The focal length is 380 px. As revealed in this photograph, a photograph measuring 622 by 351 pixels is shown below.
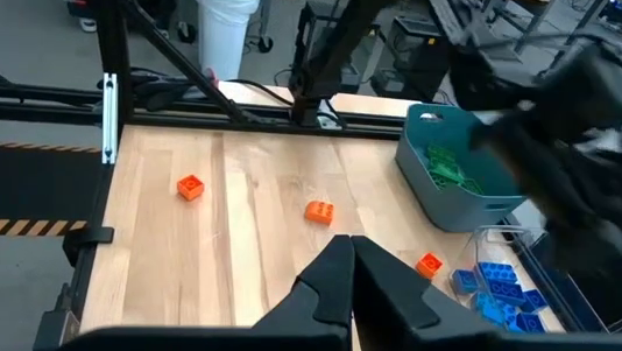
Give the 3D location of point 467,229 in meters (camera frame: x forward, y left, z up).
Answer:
(0.705, -0.296, -0.101)

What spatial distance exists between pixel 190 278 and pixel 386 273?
1.639 feet

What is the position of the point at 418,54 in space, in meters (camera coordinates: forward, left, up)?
(2.509, -0.717, 0.804)

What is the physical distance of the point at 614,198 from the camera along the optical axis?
34.3 centimetres

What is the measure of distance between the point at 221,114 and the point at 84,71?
1.793 m

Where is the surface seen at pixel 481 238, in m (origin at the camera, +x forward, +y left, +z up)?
(0.709, -0.325, -0.120)

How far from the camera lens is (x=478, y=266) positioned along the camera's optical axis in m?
0.635

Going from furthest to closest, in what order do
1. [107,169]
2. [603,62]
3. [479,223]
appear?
[479,223], [107,169], [603,62]

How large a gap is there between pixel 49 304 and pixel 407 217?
1235mm

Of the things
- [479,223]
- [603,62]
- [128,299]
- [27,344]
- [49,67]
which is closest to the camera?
[603,62]

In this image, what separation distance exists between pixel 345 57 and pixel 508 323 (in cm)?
50.4

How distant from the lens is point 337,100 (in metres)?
0.937

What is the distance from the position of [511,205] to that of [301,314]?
2.300 ft

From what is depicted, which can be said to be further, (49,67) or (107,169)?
(49,67)

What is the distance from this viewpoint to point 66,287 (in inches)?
18.05

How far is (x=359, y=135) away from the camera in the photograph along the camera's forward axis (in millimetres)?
862

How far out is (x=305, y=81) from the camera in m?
0.743

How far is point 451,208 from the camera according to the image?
0.669 m

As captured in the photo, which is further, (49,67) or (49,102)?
(49,67)

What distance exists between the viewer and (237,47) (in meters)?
2.192

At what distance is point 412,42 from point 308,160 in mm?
1981

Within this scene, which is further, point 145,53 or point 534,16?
point 534,16

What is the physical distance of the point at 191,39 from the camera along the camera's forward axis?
2644 mm
